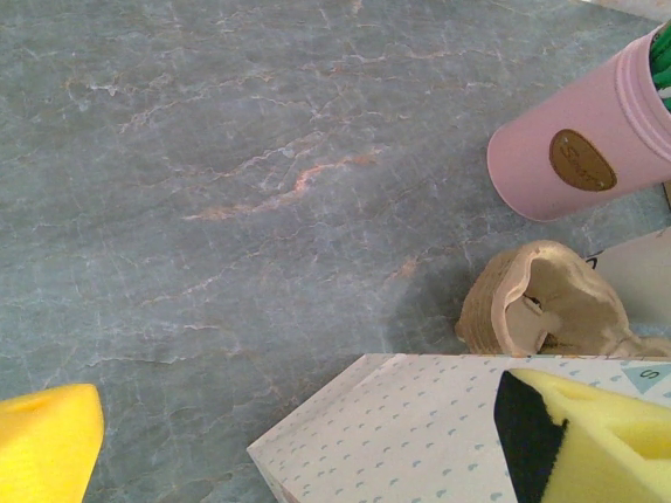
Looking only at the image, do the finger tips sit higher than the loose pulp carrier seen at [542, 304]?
No.
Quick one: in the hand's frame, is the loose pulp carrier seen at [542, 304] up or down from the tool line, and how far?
Down 14.5 cm.
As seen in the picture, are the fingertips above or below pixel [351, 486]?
Above.
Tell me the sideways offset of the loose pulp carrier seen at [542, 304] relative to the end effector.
Right 19.6 cm.
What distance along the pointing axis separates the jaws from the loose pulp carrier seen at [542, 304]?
23.3 cm.
